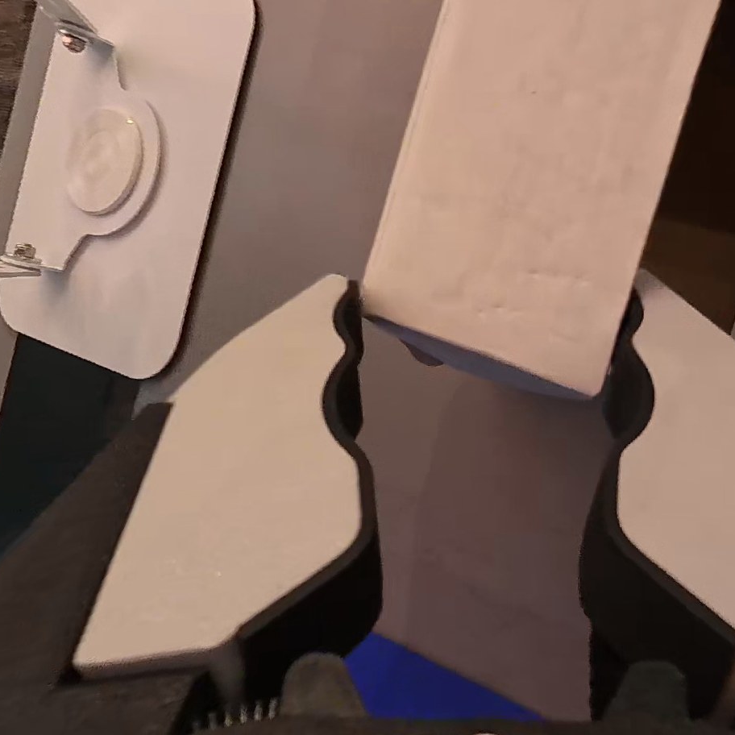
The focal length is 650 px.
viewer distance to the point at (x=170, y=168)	38.2 centimeters
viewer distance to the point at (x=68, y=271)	42.9 centimeters
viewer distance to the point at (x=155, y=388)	39.0 centimeters
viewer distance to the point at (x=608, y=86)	10.5 centimeters
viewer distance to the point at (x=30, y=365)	45.3 centimeters
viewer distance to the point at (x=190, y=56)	37.5 centimeters
